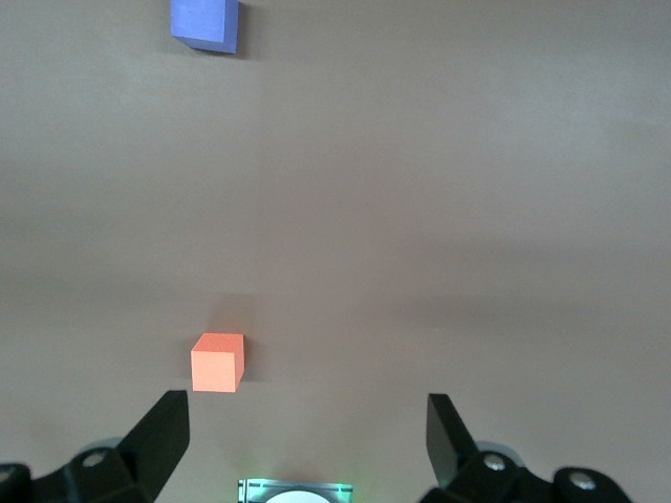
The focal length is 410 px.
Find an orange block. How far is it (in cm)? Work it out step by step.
Location: (217, 363)
Edges: (218, 333), (218, 392)
Size in the image = 392 - 333 = 59 px
Real size ≈ 8.4 cm
Depth = focal length · real size / size in the image = 410 · 8.4 / 59 = 58.4 cm
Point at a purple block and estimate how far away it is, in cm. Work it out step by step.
Location: (204, 23)
Edges: (170, 27), (238, 27)
Size in the image = 238 - 170 = 68 px
Real size ≈ 8.0 cm
Depth = focal length · real size / size in the image = 410 · 8.0 / 68 = 48.2 cm
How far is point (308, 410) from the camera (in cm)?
64.7
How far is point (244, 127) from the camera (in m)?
0.53
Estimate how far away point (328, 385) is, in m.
0.64
